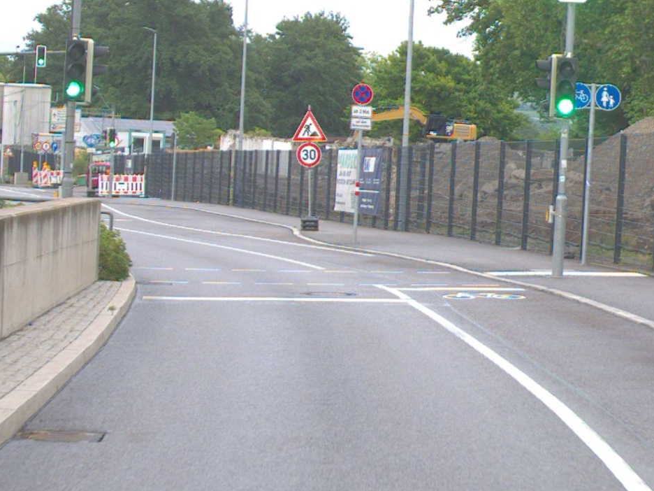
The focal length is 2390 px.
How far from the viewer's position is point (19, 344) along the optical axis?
18.2 m

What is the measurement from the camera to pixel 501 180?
165ft

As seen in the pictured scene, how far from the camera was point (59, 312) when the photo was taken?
21.6 meters

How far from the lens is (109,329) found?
20.6 metres

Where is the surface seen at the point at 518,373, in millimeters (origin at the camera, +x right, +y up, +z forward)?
(1482, -978, 18487)

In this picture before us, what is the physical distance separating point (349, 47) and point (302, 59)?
1.16m

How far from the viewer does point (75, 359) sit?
681 inches

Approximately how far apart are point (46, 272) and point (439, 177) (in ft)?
121

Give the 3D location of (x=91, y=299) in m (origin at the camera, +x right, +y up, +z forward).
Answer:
(-2.43, -0.55, 24.86)

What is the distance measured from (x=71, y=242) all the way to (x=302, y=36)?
115ft

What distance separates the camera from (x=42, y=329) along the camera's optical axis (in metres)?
20.0

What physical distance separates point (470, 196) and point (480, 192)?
2.81 feet

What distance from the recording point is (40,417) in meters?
14.0

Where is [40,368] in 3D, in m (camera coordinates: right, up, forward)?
(-1.96, -0.84, 16.48)

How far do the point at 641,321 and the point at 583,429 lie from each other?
9926 millimetres

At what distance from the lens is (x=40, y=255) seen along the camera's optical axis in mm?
19911

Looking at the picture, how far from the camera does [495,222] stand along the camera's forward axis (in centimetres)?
5079

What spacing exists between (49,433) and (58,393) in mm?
1289
